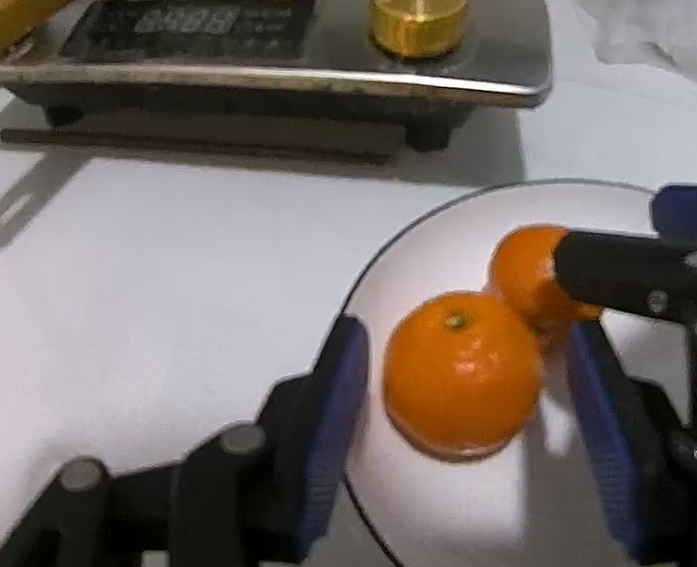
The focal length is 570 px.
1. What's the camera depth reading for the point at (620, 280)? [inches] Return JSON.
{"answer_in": 4.4}
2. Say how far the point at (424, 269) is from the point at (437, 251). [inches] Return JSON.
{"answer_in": 0.3}
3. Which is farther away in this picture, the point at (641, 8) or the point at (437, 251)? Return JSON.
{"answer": "point at (641, 8)"}
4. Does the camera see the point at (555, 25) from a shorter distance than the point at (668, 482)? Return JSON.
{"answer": false}
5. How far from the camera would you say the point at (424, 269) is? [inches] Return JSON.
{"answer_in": 7.3}
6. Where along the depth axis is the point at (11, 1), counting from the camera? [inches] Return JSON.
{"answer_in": 6.9}
